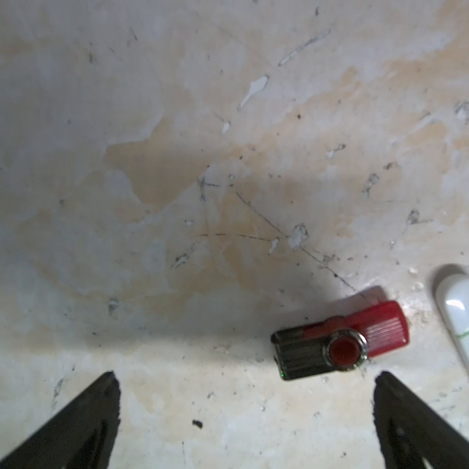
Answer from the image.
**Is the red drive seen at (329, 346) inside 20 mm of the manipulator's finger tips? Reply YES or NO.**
NO.

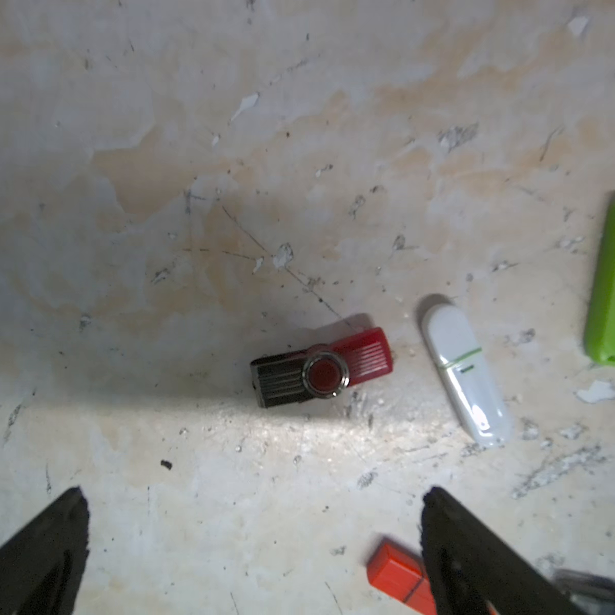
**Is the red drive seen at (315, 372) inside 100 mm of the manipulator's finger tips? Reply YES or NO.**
YES.

